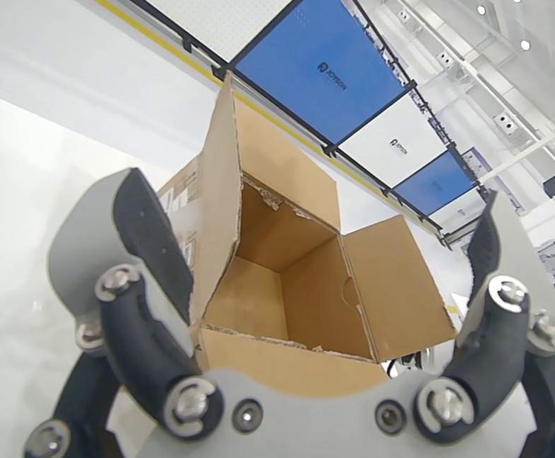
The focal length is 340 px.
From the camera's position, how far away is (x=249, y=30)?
233.1 cm

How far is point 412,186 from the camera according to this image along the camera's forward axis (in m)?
4.651

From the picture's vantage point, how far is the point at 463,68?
6820 mm

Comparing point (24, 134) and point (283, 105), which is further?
point (283, 105)

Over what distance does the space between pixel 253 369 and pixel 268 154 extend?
31.6 centimetres

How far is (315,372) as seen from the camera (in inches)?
14.97

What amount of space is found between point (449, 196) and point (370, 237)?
17.298ft

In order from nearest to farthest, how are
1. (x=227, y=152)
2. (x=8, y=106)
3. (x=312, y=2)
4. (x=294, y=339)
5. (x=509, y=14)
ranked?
(x=227, y=152) → (x=8, y=106) → (x=294, y=339) → (x=312, y=2) → (x=509, y=14)

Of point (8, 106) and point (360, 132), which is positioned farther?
point (360, 132)

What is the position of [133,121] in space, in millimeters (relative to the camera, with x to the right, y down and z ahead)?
(-690, -513, 1631)

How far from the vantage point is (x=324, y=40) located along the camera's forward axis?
249.9 cm

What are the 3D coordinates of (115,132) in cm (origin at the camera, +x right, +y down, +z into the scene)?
(-71.4, -42.4, 151.7)

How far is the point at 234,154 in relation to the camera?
27.9cm

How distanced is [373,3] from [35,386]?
8905mm

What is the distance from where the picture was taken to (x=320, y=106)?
10.175 feet

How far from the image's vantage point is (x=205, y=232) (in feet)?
1.057

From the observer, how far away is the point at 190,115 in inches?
79.65

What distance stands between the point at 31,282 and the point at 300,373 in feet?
0.970

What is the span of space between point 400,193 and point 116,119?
406.3 cm

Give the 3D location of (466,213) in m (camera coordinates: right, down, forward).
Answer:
(3.478, -0.252, 5.922)

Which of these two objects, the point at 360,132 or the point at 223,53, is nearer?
the point at 223,53

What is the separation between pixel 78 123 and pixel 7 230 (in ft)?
3.924

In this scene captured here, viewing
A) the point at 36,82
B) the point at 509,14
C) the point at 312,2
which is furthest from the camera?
the point at 509,14
